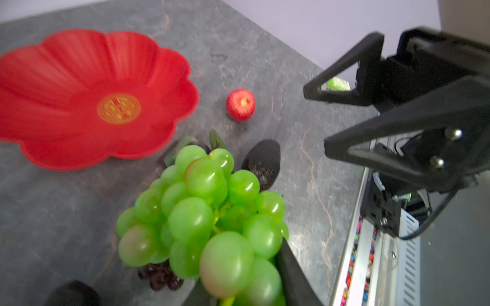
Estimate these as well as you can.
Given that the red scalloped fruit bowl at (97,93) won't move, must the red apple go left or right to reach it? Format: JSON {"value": "left"}
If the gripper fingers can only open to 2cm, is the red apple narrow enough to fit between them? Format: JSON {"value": false}
